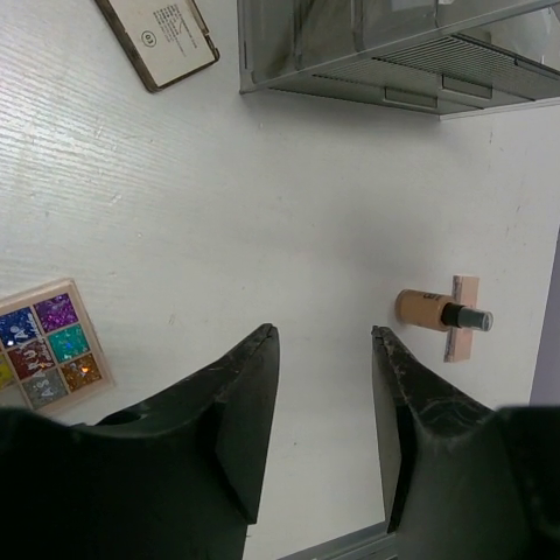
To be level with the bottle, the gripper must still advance 178 mm.
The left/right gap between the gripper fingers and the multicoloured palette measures 160 mm left.
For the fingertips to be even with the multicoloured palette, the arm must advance 43 mm.
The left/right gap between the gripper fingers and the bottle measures 96 mm right.
